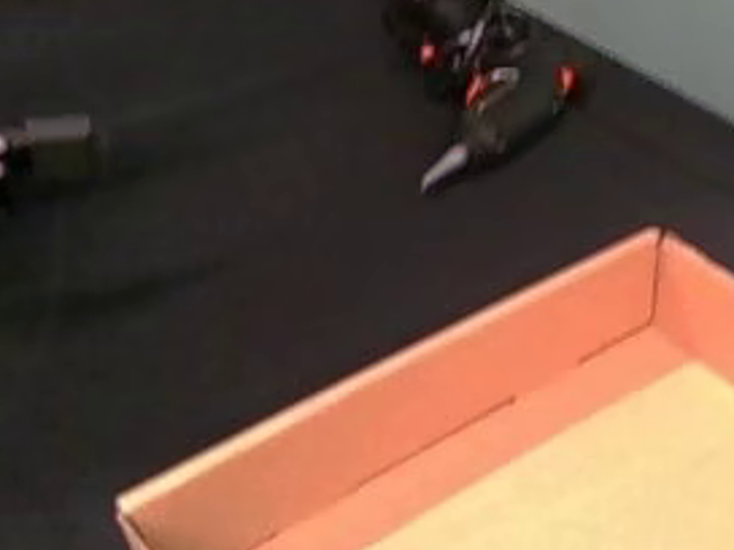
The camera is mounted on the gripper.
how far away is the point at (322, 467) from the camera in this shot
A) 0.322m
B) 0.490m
A
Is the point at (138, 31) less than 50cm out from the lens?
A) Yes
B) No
B
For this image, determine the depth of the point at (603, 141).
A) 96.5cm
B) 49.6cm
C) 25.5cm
B
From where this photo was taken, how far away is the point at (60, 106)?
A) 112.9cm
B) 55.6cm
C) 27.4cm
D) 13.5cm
B
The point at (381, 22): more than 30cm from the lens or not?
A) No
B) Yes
B
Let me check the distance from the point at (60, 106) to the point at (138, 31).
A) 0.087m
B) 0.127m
A
